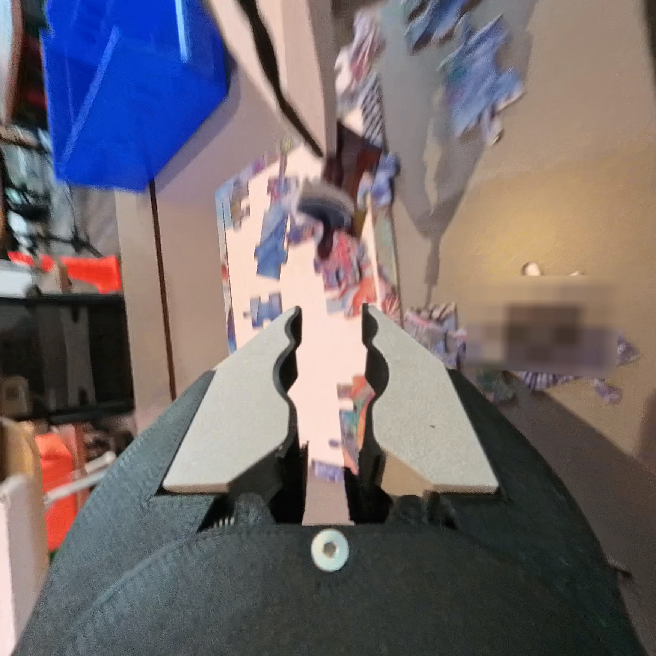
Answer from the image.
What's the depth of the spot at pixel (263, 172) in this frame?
11.7 inches.
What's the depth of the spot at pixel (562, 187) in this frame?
5.9 inches.
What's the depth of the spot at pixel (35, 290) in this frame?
47.0 inches.
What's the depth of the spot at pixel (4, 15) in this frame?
61.1 inches.
